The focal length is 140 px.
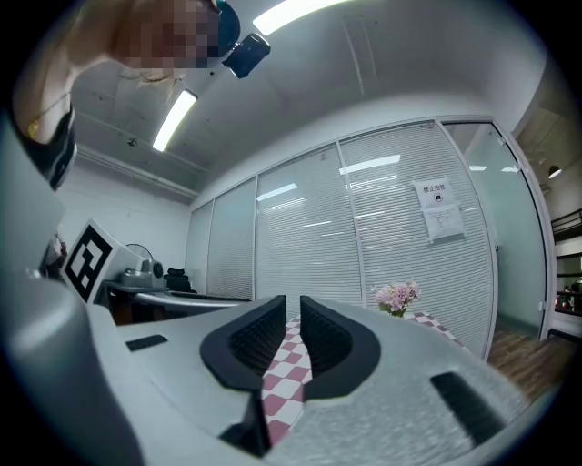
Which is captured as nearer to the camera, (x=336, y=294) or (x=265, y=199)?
(x=336, y=294)

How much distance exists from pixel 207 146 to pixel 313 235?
9.996 ft

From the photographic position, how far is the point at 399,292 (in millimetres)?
383

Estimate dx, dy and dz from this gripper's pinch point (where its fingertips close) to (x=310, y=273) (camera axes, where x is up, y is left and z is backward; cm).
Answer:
(-33.9, -16.5, -104.1)

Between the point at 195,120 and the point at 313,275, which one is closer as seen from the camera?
the point at 313,275

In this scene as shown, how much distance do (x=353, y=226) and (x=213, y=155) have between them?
10.903 ft

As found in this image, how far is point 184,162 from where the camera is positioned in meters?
2.531

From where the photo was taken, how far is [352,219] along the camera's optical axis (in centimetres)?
106.8

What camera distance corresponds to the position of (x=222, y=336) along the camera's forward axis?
1.82 inches

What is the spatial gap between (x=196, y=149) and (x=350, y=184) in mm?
3305

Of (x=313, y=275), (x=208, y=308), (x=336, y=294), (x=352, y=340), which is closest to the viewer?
(x=352, y=340)

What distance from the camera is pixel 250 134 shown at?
86.63 inches

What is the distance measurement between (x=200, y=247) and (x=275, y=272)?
1792 millimetres

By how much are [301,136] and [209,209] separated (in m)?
2.026

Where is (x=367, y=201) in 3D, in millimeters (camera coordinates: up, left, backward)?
(219, -617, -1025)

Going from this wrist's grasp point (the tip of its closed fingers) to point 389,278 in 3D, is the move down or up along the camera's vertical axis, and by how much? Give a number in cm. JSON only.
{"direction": "down", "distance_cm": 30.4}

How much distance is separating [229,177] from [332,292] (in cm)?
230.5

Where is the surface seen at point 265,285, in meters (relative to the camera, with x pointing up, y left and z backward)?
(-0.594, 0.275, -1.350)

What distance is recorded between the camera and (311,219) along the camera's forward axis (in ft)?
4.118

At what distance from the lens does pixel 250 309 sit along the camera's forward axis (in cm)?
7.6

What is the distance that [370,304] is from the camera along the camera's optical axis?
0.851m

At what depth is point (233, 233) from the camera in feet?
5.876

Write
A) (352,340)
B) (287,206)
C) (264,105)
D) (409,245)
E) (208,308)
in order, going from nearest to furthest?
(352,340)
(208,308)
(409,245)
(287,206)
(264,105)

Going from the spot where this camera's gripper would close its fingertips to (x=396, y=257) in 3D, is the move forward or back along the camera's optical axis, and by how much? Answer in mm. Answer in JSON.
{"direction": "forward", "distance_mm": 733}

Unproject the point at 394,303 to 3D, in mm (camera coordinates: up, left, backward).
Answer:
(-260, -352, -373)

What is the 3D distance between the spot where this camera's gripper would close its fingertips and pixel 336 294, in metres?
1.074

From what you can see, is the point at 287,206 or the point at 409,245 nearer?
the point at 409,245
